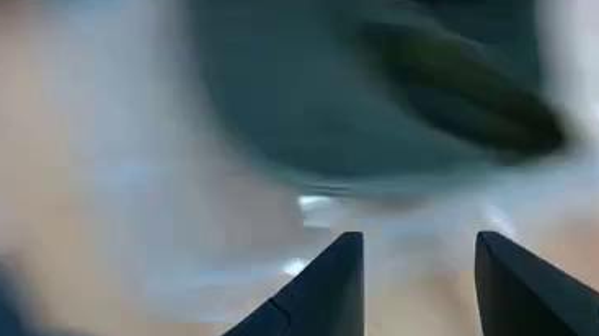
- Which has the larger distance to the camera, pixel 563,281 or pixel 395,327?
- Pixel 395,327 is the more distant one.
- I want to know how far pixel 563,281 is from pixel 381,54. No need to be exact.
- Around 234 millimeters, point to point.
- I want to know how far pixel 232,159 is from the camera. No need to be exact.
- 315 millimeters, roughly.
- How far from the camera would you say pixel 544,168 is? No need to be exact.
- Roughly 279 millimeters.
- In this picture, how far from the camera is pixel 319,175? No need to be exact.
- Depth: 301 millimeters.
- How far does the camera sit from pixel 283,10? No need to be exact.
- 318 millimeters or so.
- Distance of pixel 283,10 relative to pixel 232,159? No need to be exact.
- About 92 millimeters, straight-line.
